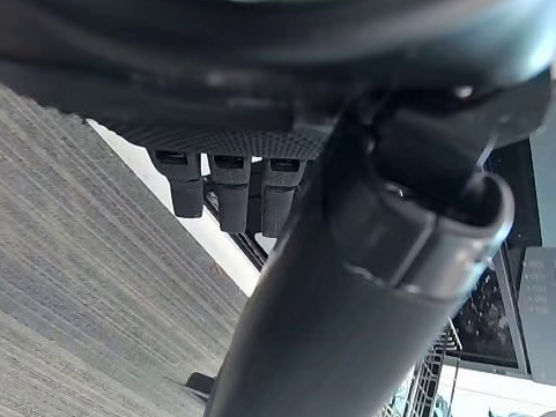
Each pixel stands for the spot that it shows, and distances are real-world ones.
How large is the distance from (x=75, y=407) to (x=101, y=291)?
0.210 m

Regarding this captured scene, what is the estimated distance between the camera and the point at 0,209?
0.585 metres

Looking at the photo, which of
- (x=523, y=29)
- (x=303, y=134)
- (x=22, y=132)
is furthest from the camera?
(x=22, y=132)

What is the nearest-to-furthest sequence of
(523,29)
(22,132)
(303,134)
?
(523,29) < (303,134) < (22,132)

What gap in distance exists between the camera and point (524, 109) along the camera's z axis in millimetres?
51

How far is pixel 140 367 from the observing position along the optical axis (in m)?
0.715

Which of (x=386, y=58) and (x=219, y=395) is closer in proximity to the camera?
(x=386, y=58)

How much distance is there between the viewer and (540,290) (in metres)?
0.511

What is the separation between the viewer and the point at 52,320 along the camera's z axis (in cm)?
61.5

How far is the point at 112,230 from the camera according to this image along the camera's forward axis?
0.708m

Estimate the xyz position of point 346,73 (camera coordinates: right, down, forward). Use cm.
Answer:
(1.0, -1.9, 5.1)

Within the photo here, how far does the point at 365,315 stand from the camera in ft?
0.180

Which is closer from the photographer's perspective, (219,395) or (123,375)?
(219,395)

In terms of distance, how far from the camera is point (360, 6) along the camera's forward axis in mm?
45

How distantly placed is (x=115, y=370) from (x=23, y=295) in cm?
22.1

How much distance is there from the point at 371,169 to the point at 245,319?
0.038 m

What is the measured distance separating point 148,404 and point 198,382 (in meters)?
0.459

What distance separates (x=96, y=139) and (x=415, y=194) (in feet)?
2.517

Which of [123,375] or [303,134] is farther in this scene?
[123,375]

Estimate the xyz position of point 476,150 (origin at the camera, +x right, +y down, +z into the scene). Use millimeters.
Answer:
(29, -8, 52)

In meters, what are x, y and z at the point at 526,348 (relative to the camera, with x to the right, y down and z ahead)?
(0.461, 0.259, 0.622)

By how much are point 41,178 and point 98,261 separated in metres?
0.177

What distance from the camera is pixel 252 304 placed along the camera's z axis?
0.068m
